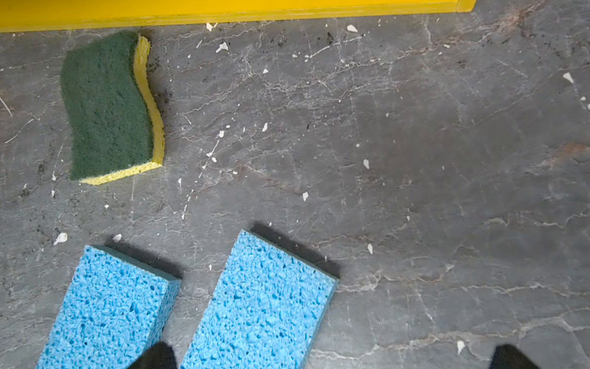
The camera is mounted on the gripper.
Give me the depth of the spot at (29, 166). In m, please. 0.328 meters.
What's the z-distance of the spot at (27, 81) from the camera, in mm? 346 millimeters.
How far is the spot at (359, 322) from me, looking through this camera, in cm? 23.1 centimeters.
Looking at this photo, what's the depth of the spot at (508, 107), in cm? 22.1 centimeters.
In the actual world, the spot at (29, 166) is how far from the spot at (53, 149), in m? 0.025 meters.
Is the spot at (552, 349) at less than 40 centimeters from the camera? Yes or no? Yes.
